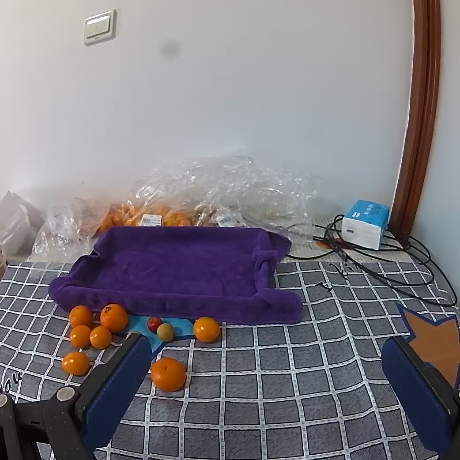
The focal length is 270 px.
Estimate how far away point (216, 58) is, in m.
0.49
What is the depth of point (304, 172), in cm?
64.7
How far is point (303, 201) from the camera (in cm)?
59.9
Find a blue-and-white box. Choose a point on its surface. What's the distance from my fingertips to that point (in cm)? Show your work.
Where the fingertips would meet: at (268, 334), depth ≈ 12.9 cm
Blue-and-white box: at (365, 224), depth ≈ 54.4 cm
Forward = object depth − fingertip depth = 54.4 − 12.9 = 41.5 cm
Right of the fingertips ≈ 20.7 cm
Down from the fingertips ≈ -10.9 cm
Distance = √(forward² + right² + down²) = √(41.5² + 20.7² + (-10.9)²) = 47.6 cm
